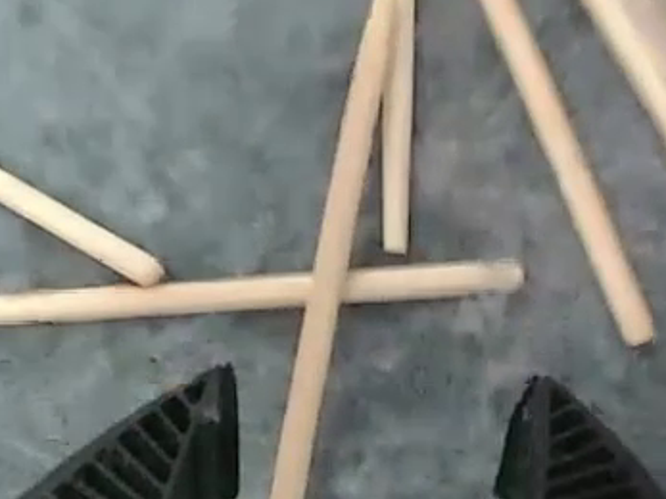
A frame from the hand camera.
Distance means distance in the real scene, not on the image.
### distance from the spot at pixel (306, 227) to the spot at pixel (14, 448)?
2.7 inches

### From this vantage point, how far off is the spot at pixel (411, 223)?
6.4 inches

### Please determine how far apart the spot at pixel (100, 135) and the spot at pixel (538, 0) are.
3.5 inches

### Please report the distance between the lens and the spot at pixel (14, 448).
6.3 inches

